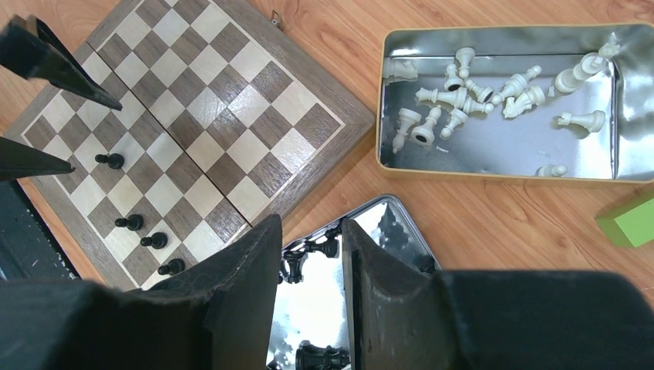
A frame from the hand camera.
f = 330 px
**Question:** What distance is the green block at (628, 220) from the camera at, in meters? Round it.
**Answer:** Estimated at 0.24 m.

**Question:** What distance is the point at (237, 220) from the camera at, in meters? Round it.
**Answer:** Estimated at 0.29 m.

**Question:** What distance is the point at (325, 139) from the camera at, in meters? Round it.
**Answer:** Estimated at 0.29 m.

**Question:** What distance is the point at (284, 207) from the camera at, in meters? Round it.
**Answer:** Estimated at 0.29 m.

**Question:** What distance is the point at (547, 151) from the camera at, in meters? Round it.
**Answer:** Estimated at 0.28 m.

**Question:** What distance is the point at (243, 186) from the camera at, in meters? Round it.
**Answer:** Estimated at 0.30 m.

